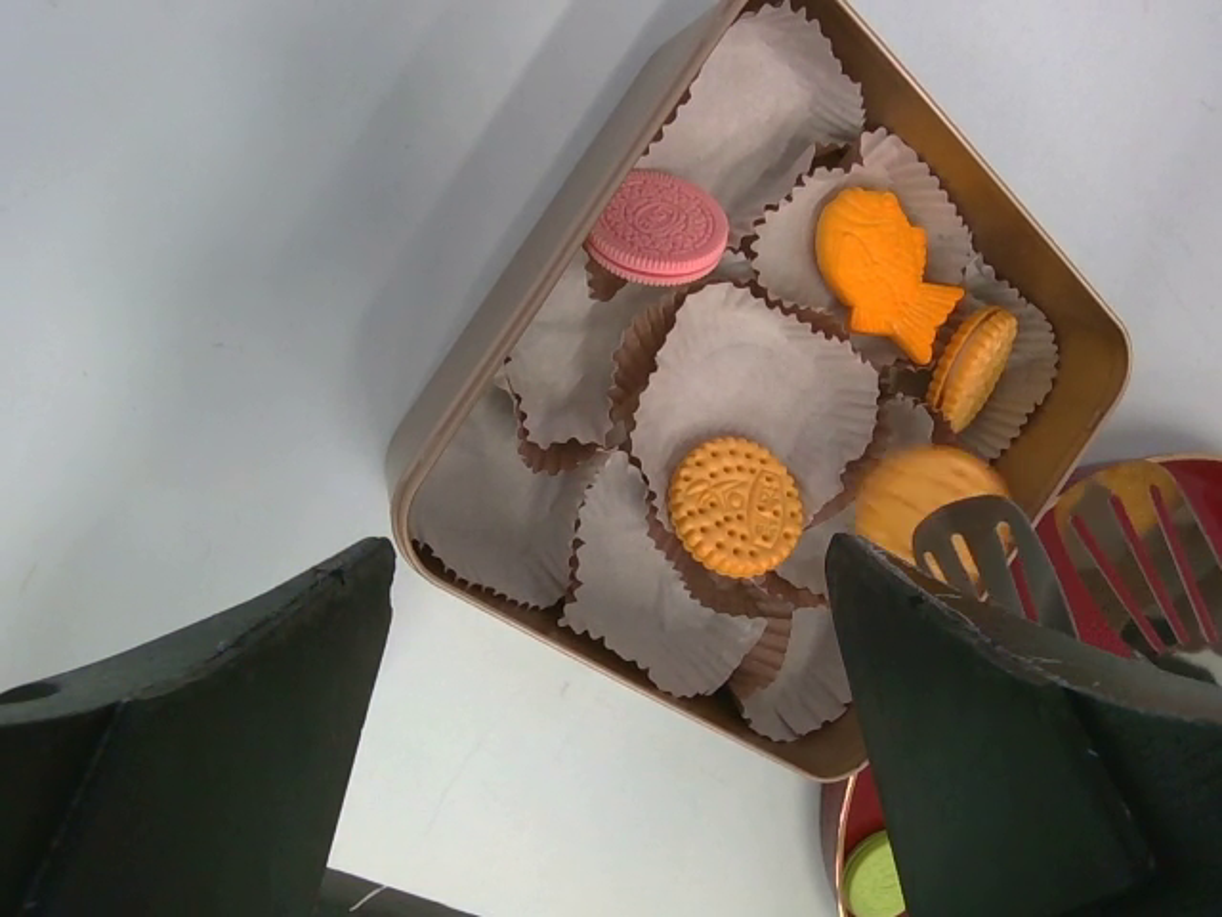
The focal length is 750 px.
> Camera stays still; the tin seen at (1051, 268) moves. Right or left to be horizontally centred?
left
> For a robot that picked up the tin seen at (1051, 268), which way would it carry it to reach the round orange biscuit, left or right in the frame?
left
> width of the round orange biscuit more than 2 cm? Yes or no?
yes
